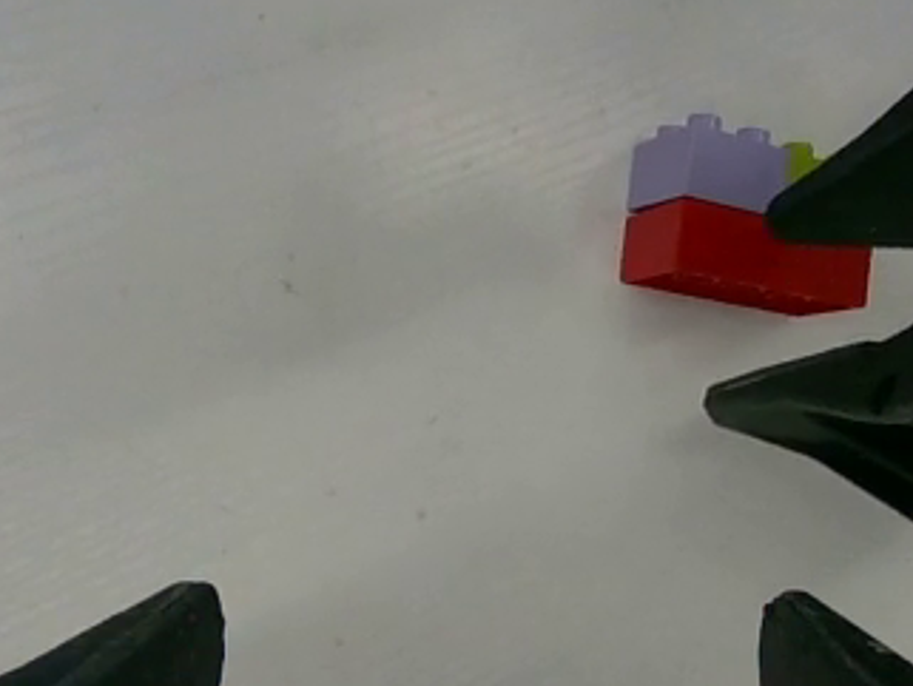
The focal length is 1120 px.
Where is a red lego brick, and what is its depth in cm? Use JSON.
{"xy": [709, 251], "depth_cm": 29.2}
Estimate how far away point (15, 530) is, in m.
0.256
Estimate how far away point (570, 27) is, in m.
0.306
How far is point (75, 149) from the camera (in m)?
0.257
